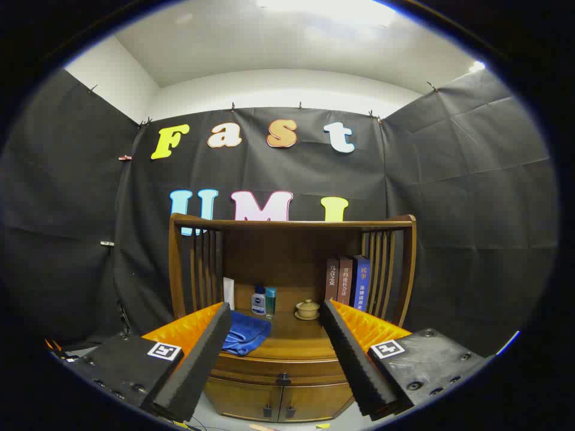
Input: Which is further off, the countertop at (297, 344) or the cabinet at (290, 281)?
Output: cabinet
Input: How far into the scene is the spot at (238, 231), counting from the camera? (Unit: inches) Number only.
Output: 29.3
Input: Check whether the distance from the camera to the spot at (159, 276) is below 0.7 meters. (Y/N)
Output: N
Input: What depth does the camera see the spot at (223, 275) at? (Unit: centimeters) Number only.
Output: 68.7
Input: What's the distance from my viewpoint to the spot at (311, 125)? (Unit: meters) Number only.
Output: 1.357
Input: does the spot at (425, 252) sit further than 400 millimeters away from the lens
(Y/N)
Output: Y
